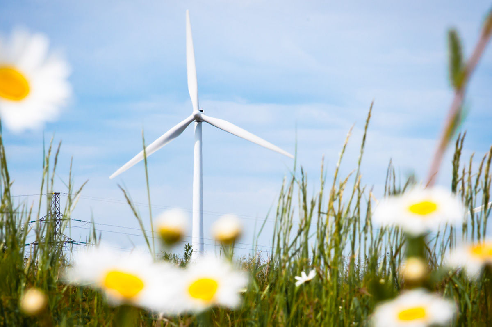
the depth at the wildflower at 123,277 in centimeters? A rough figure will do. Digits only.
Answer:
28
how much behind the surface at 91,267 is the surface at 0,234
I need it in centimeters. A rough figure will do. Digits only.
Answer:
5
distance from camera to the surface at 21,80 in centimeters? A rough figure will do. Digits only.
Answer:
28
